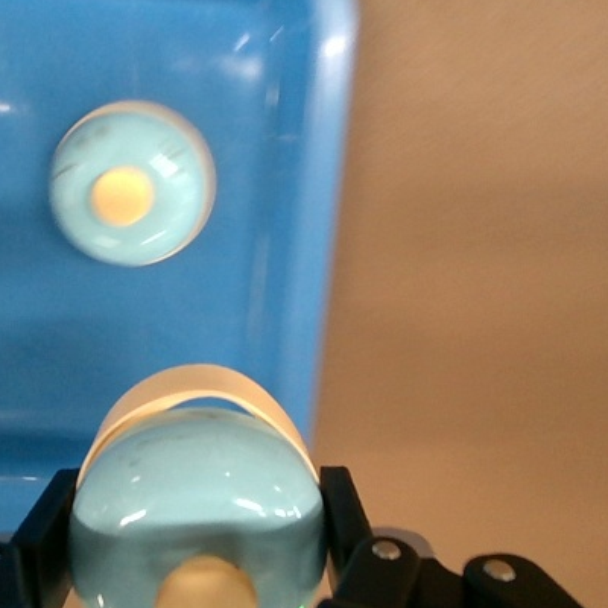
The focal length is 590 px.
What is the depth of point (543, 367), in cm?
27.6
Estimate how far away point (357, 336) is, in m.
0.269
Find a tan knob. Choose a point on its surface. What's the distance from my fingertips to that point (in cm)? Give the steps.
Where the fingertips would meet: at (201, 491), depth ~ 16.4 cm
Tan knob: at (209, 598), depth ~ 11.4 cm
Forward = object depth - fingertip depth = 11.4 - 16.4 = -5.0 cm
Right of the fingertips ~ 0.5 cm
Down from the fingertips ~ 0.3 cm
Distance = sqrt(forward**2 + right**2 + down**2) = sqrt((-5.0)**2 + 0.5**2 + 0.3**2) = 5.0 cm
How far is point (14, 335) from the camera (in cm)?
26.0
